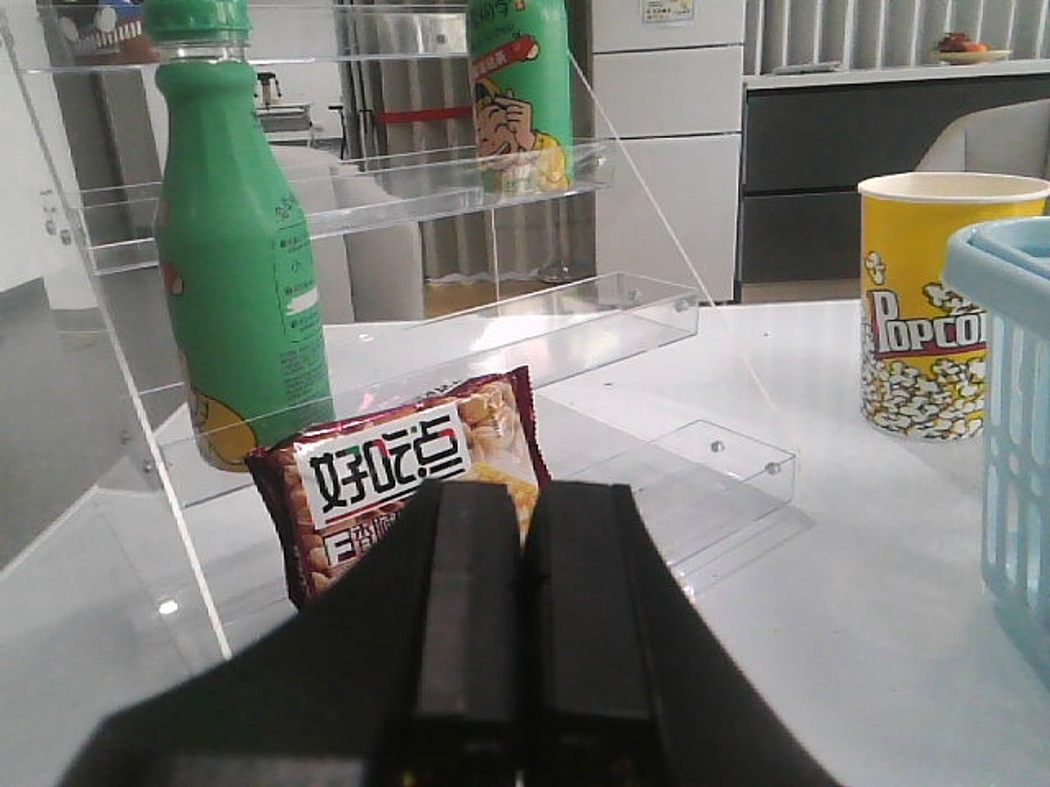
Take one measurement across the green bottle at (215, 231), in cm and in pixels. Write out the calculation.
Actual size ~ 6.2 cm
Endpoints: (156, 242), (303, 215)
Size in the image = sqrt((303 - 156)**2 + (242 - 215)**2) = 149 px
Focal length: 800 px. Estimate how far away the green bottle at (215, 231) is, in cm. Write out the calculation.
Distance = focal length * actual size / size in the image = 800 * 6.2 / 149 = 33.3 cm
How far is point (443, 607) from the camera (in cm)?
8.6
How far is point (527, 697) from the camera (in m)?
0.08
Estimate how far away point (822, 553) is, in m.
0.46
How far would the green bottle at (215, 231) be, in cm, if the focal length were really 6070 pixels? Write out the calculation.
Distance = focal length * actual size / size in the image = 6070 * 6.2 / 149 = 252.6 cm
